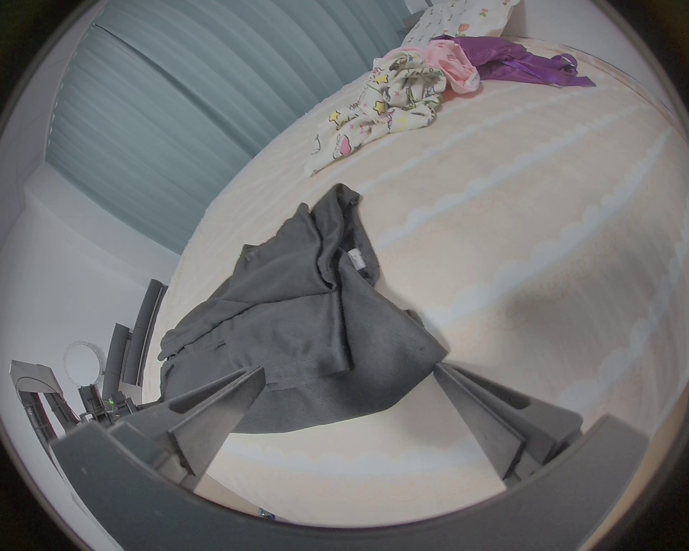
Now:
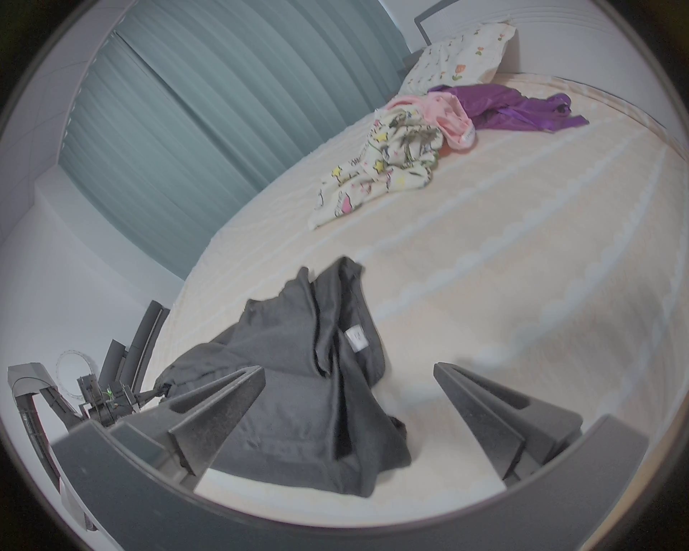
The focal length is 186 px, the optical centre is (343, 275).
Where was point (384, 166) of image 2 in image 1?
[385, 107]
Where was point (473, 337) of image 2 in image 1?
[491, 255]
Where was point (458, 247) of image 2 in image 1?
[467, 173]
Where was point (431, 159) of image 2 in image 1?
[434, 100]
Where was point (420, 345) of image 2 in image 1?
[431, 267]
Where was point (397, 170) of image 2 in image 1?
[398, 111]
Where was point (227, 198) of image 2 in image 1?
[221, 167]
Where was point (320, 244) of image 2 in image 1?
[318, 187]
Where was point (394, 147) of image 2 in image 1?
[396, 88]
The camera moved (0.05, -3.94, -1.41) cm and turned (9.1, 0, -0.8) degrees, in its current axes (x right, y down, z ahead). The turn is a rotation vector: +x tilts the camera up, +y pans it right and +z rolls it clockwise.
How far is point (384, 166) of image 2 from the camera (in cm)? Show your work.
Same point in image 1: (385, 107)
Lens distortion: too large to triangulate
Depth by eye ≈ 26.6 cm
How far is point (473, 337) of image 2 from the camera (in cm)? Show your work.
Same point in image 1: (491, 255)
Lens distortion: too large to triangulate
Depth by eye ≈ 11.3 cm
